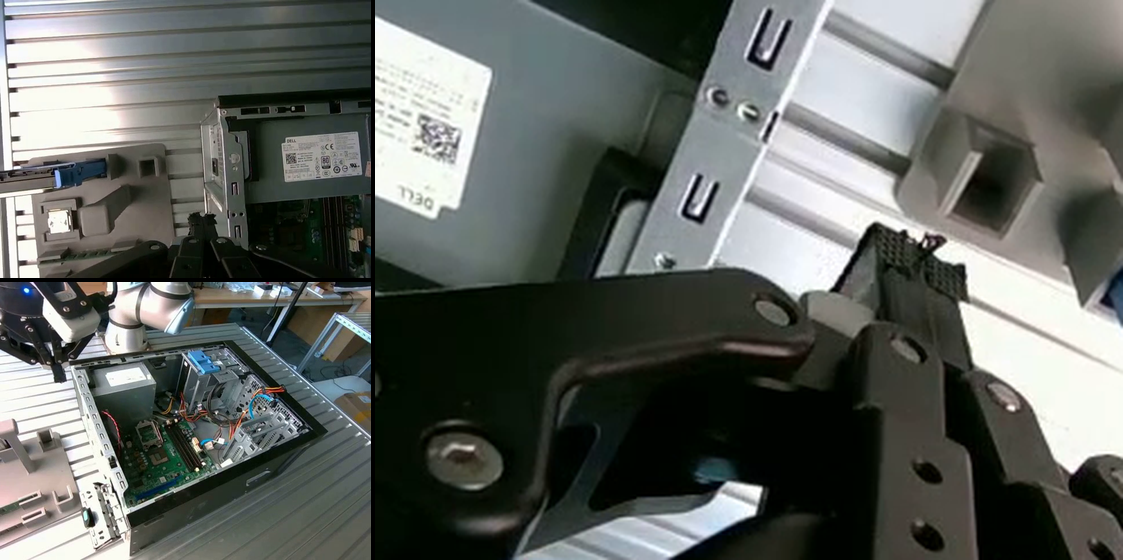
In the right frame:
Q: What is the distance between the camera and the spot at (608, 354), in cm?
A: 9.3 centimeters
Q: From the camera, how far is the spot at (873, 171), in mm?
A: 369 millimeters
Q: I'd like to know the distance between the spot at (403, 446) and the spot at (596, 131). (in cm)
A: 14.4 centimeters
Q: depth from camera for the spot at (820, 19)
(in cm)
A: 17.5 centimeters
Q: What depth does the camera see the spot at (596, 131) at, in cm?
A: 20.9 centimeters
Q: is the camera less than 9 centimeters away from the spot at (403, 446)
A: Yes
